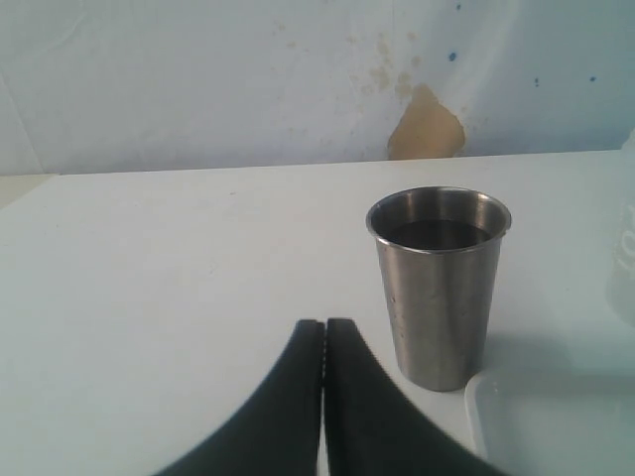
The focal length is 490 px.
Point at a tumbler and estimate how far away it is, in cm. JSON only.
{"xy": [439, 288], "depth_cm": 29.3}
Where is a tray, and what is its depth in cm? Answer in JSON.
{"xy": [536, 427], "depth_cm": 31.2}
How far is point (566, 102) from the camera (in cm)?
69.7
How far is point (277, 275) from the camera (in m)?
0.499
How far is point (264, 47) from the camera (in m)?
0.722
